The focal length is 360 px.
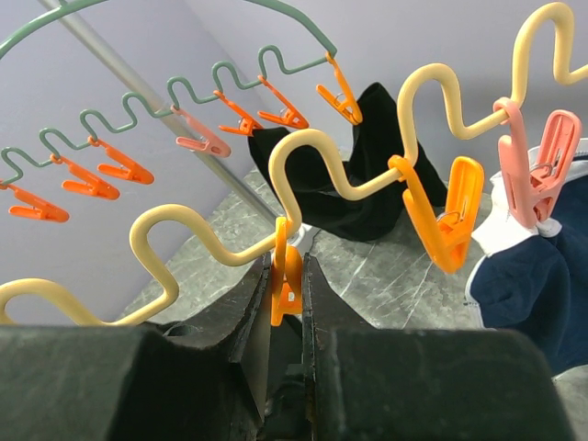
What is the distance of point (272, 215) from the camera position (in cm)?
58.2

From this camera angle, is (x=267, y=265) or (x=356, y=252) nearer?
(x=267, y=265)

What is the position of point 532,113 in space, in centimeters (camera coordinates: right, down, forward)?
(22.9, -10.4, 35.3)

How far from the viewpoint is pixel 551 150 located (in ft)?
0.553

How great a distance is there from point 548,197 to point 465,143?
12.20 inches

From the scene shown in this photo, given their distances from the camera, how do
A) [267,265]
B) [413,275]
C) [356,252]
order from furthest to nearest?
[356,252] > [413,275] > [267,265]

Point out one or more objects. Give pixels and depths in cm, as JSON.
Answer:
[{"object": "small navy garment", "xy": [524, 277], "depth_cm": 18.3}, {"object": "orange clip", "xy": [287, 288], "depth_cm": 14.0}]

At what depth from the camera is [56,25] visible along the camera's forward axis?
635mm

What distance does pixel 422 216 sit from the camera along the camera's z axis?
0.514ft

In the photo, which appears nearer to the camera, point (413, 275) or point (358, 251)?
point (413, 275)

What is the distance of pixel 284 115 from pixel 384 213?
0.184m

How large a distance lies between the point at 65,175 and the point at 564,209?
80.9 cm

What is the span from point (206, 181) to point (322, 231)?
373mm

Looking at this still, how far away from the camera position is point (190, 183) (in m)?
0.853

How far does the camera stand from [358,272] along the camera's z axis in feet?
1.765

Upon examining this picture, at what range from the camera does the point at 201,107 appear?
811 millimetres

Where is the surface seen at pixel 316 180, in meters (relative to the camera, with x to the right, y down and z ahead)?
(0.019, -0.047, 0.441)

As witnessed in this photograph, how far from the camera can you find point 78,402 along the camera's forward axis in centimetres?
3.0
